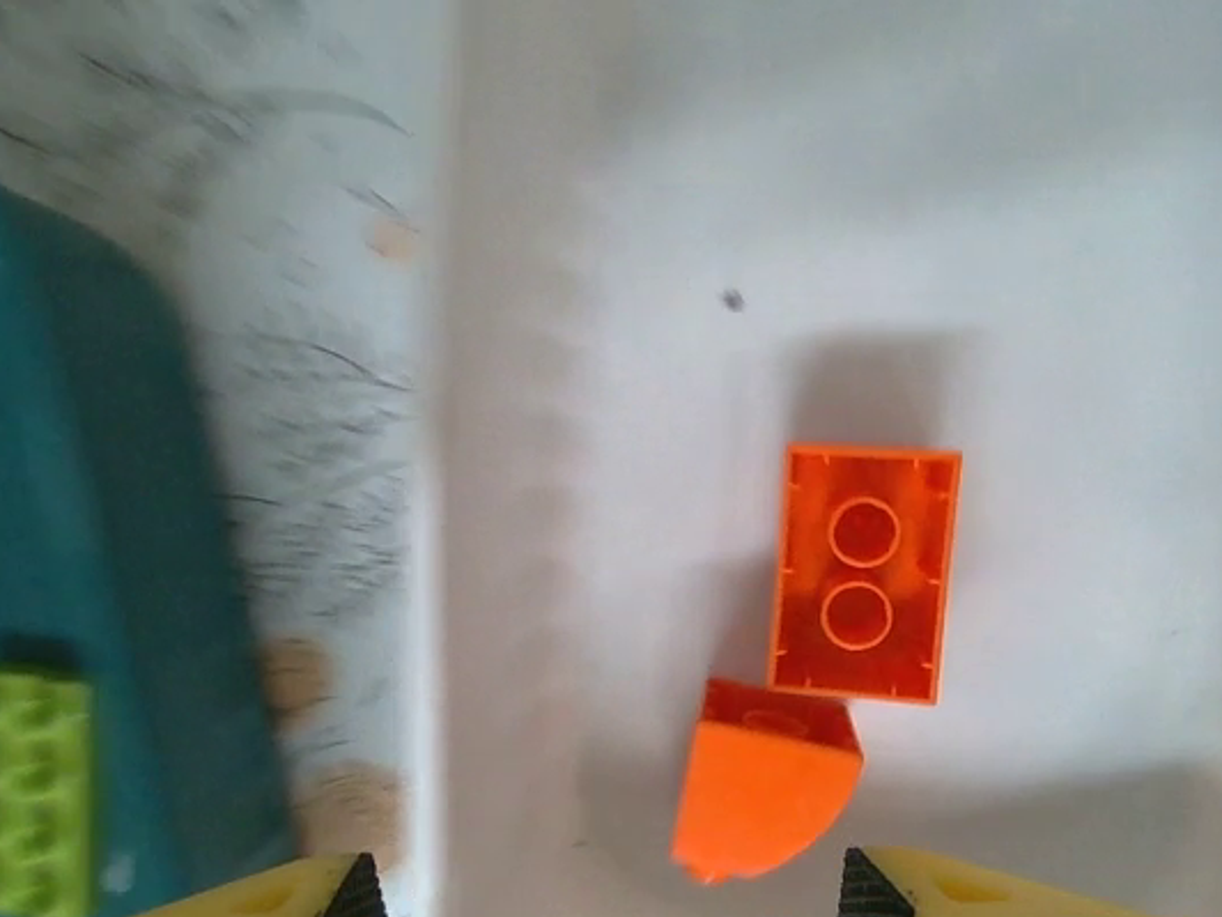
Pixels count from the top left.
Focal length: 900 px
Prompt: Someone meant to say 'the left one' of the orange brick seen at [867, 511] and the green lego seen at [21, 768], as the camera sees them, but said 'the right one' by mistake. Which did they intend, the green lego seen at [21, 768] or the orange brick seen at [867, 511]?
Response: The green lego

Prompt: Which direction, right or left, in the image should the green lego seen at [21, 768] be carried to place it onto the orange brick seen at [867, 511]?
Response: Right

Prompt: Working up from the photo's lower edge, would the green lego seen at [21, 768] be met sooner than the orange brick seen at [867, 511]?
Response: Yes

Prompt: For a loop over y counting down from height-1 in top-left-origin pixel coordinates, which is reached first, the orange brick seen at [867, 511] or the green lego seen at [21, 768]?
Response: The green lego

